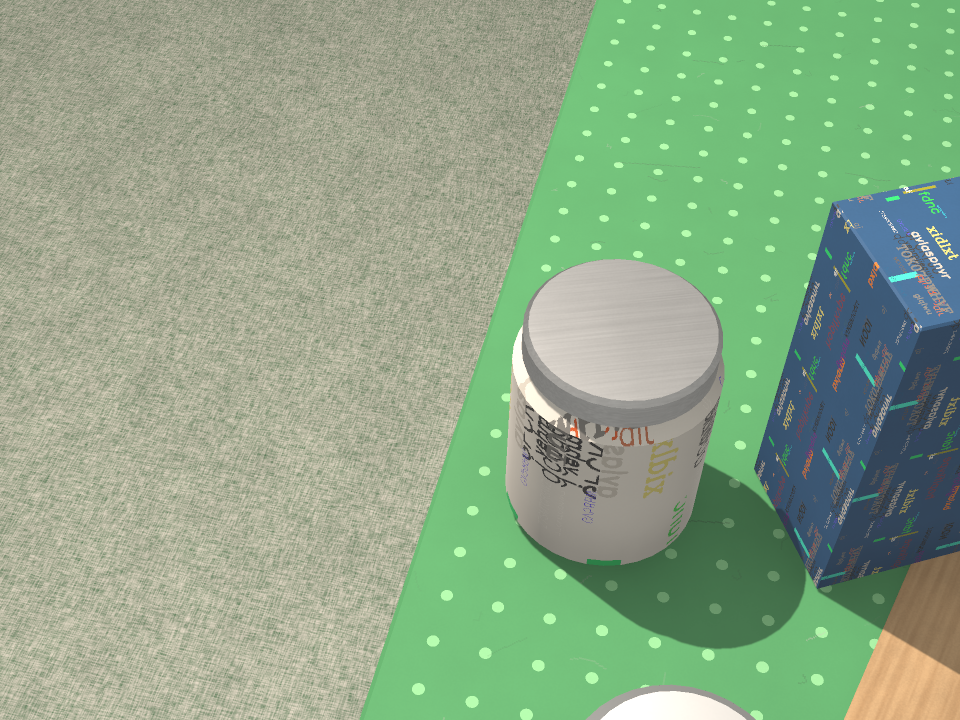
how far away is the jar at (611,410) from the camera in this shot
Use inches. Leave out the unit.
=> 18.7
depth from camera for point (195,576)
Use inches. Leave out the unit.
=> 60.9
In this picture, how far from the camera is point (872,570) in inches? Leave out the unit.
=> 21.6
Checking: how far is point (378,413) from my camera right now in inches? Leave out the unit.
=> 67.2
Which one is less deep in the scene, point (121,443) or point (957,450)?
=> point (957,450)
